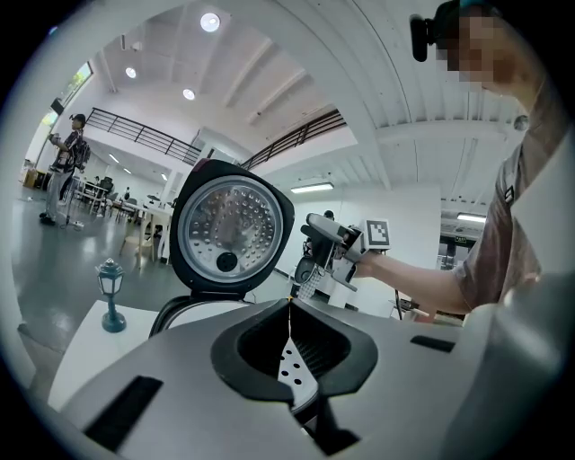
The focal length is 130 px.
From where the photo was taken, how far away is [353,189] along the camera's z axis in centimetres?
280.2

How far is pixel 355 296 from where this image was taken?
220.1 centimetres

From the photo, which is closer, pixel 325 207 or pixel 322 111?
pixel 325 207

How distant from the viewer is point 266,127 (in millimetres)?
5837

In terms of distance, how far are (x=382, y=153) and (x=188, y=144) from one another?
685.3cm

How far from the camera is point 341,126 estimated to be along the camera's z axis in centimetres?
201.9

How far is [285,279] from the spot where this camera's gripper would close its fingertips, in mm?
3326

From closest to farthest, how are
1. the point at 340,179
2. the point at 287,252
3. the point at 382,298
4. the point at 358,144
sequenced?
the point at 358,144 < the point at 382,298 < the point at 340,179 < the point at 287,252

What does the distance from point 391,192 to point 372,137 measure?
54.47 inches

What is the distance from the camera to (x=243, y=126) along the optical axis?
5.733m

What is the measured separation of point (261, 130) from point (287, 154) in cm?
521.2

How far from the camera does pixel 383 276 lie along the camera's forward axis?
0.246m

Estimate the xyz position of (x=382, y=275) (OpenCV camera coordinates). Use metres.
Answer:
(0.200, 0.089, 0.246)

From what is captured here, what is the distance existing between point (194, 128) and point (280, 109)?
3.998m

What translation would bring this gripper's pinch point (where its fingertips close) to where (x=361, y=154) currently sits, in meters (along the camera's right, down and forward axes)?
(1.085, -1.218, 1.581)

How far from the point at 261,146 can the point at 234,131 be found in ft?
5.417

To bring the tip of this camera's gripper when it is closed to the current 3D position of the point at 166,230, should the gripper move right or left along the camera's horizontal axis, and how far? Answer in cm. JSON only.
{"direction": "left", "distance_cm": 189.6}

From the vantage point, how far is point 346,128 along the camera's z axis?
1727mm

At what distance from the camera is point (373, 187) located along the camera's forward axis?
97.88 inches

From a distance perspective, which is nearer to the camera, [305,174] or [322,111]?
[305,174]

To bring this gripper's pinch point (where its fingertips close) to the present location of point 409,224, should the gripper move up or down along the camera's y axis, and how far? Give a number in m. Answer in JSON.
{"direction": "up", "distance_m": 0.206}

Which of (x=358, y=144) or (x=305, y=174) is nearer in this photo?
(x=358, y=144)

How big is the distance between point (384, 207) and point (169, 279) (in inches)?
142.29

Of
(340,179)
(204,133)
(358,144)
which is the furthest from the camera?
(204,133)

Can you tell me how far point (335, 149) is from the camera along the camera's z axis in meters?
1.804

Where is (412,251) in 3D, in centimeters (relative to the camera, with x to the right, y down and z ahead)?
(204.9, 29.6, 174.6)

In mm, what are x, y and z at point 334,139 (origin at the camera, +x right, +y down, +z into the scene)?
(754, -1490, 1853)
